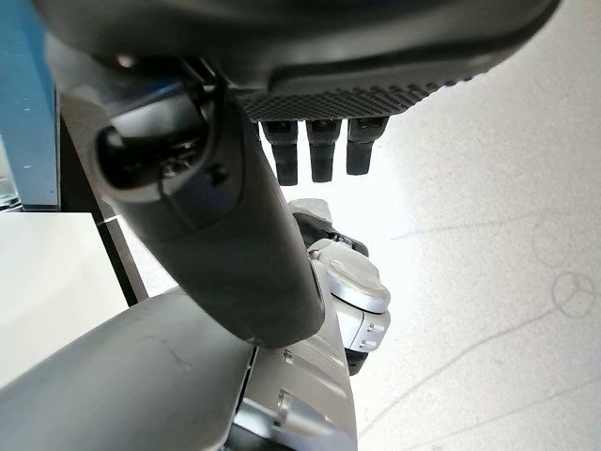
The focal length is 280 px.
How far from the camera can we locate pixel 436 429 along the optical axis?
681 millimetres

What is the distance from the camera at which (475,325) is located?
0.65m

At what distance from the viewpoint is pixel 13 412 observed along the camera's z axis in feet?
0.22

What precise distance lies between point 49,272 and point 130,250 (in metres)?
0.21

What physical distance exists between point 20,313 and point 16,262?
8.6 cm

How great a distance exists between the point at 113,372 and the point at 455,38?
0.11 m

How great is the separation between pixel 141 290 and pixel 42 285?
242 mm

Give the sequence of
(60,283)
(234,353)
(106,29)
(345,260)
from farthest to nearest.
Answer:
(60,283) > (345,260) > (234,353) > (106,29)

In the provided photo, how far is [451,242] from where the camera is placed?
64.6 cm

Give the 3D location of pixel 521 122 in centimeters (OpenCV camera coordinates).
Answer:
(48.8, -24.6, 62.4)

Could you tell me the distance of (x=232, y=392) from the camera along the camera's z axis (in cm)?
8.6

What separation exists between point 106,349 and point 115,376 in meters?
0.01

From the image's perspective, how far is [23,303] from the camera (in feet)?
1.43

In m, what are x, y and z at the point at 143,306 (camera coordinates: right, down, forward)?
(-0.062, 0.029, 0.112)

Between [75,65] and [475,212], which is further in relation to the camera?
[475,212]

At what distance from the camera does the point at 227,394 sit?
8.5 cm

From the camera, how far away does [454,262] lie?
2.125 feet

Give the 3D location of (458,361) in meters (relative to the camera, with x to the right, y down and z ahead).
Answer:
(0.370, 0.296, 0.663)

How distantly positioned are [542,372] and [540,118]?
57.6 cm

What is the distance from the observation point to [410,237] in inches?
25.71

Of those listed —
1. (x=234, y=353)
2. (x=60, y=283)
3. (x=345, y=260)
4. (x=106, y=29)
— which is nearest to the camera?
(x=106, y=29)

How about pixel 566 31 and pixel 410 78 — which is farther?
pixel 566 31

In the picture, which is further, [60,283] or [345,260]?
[60,283]
